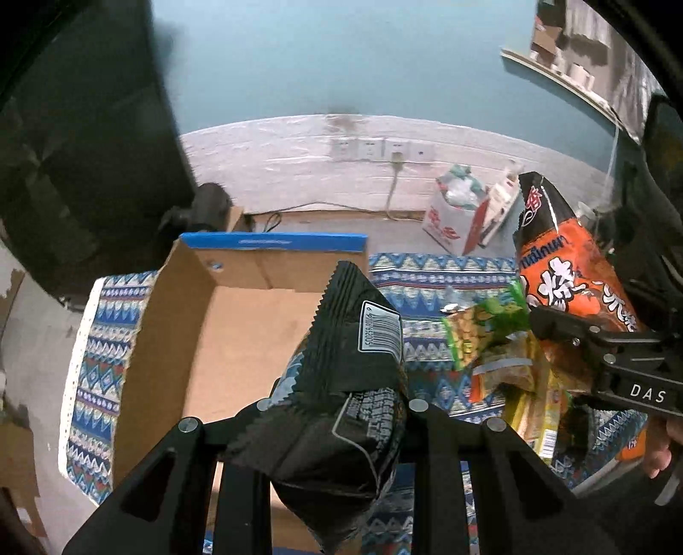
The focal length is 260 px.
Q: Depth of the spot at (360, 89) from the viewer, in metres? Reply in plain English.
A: Seen from the camera, the spot at (360, 89) lies at a depth of 0.607 m.
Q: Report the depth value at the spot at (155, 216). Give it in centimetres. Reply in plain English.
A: In this image, the depth of the spot at (155, 216) is roughly 63.0 cm.
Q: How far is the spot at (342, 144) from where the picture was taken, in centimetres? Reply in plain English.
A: Along the camera's viewing axis, the spot at (342, 144) is 76.5 cm out.
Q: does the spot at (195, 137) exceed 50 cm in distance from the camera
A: Yes.
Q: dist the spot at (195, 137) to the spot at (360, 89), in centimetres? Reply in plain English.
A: Taking depth into account, the spot at (195, 137) and the spot at (360, 89) are 56.2 cm apart.
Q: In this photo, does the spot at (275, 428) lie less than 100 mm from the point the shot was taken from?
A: Yes.
